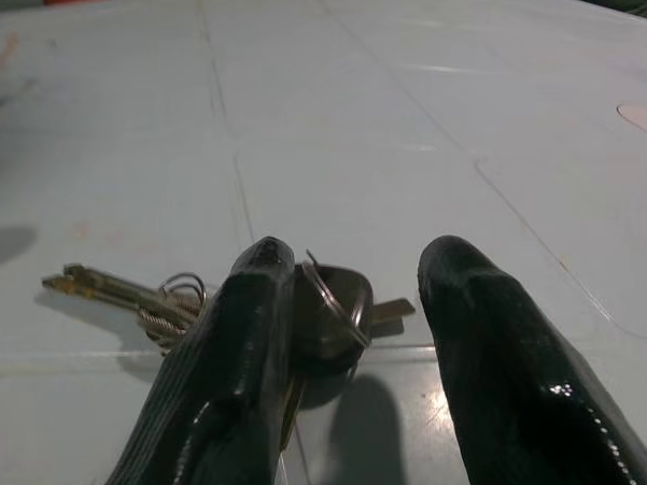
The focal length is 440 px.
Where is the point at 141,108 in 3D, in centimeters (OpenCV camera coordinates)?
(-8.7, -6.5, 20.8)

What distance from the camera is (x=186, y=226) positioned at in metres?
0.15

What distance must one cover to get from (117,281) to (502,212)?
0.483 ft

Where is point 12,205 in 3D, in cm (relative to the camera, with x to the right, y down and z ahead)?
(-10.6, -1.3, 15.0)

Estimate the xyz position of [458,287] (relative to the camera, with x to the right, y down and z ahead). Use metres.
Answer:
(0.025, 0.008, 0.079)

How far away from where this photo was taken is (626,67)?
36.0 cm

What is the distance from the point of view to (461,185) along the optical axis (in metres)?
0.19

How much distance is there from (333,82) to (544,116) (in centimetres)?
13.0

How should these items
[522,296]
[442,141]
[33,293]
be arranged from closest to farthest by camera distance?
1. [522,296]
2. [33,293]
3. [442,141]

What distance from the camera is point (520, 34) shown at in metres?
0.39

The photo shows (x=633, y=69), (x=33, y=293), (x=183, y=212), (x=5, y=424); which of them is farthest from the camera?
(x=633, y=69)

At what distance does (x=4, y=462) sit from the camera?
9.4cm

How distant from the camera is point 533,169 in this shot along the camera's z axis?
211mm

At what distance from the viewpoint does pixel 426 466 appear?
10.2cm

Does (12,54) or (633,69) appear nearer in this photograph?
(12,54)

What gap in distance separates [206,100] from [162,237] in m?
0.10

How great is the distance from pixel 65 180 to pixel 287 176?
84mm

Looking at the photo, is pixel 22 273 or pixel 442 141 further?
pixel 442 141

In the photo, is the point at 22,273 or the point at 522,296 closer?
the point at 522,296

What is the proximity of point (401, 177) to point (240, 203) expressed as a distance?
7.2 centimetres

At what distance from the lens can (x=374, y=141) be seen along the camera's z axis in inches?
8.28

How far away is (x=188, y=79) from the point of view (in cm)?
23.6

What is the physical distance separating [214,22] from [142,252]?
236 mm
